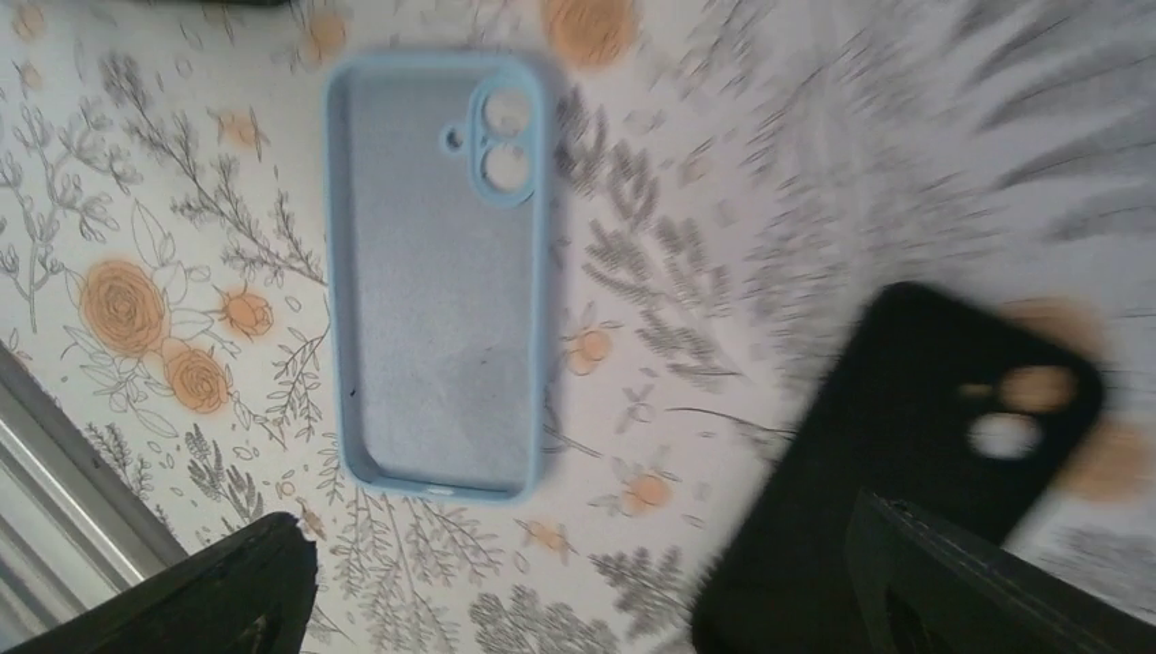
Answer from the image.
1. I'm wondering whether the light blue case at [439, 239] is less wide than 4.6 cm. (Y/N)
N
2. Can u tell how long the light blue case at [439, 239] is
15.9 cm
